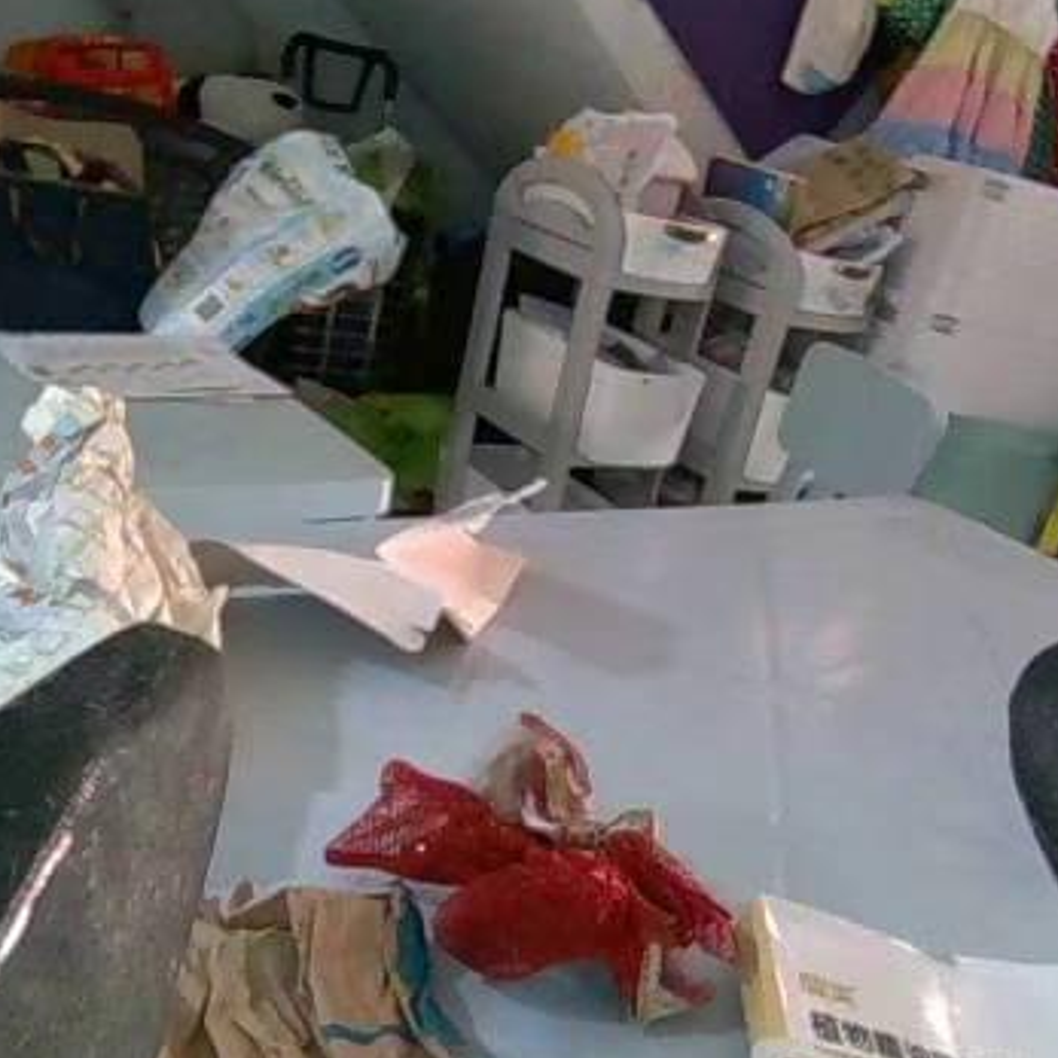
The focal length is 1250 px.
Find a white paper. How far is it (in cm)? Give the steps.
Location: (132, 364)
Edge pixels: (6, 362), (256, 370)
Apparent size = sqrt((256 - 6)^2 + (370 - 362)^2) = 250 px
Real size ≈ 28.7 cm
Distance = focal length * real size / apparent size = 1250 * 28.7 / 250 = 143.5 cm
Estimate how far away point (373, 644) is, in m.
0.421
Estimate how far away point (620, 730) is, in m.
0.411
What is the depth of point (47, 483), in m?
0.350
